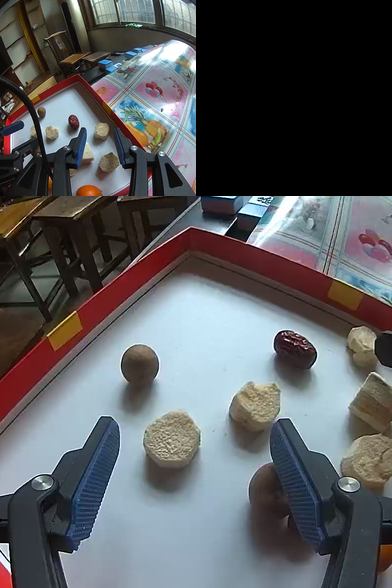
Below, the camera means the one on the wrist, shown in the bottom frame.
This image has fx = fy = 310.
<question>How far does pixel (271, 346) lie from the point of view of this shot? Say it as you would aloud.</question>
<answer>Nineteen centimetres</answer>
<question>I'm checking: pixel (195, 331) further than 13 centimetres from the camera? True or false?</question>
<answer>True</answer>
<question>What distance is there between pixel (308, 284) and pixel (192, 199)? Say it as you would aloud.</question>
<answer>One hundred thirty-nine centimetres</answer>
<question>What's the range from the camera to pixel (312, 382)? Say it as you would aloud.</question>
<answer>Seventeen centimetres</answer>
<question>Between pixel (177, 503) and pixel (192, 199), how much farther out is the latter? Say it as you would aloud.</question>
<answer>One hundred fifteen centimetres</answer>
<question>Distance from pixel (271, 346) to pixel (43, 522)? Say it as you would aloud.</question>
<answer>Sixteen centimetres</answer>
